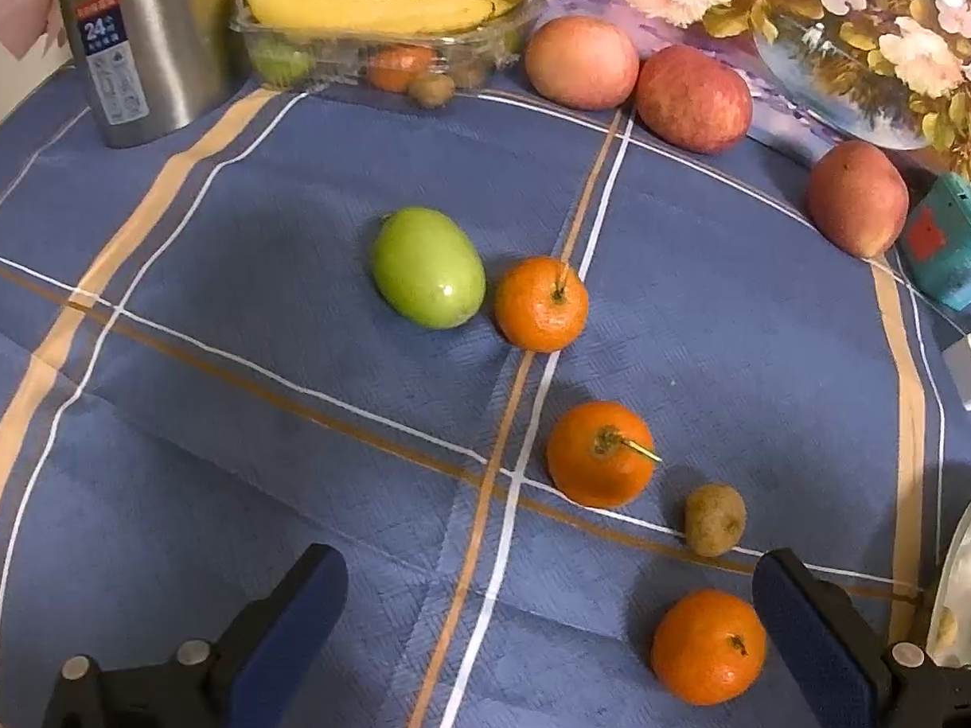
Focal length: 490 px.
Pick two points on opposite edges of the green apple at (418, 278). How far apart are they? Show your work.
Actual span ≈ 3.9 cm
Edges: (391, 305), (464, 233)
Apparent span = √((464 − 391)² + (305 − 233)²) = 103 px
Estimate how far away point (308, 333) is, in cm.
17.6
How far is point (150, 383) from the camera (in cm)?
15.2
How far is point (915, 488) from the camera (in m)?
0.21
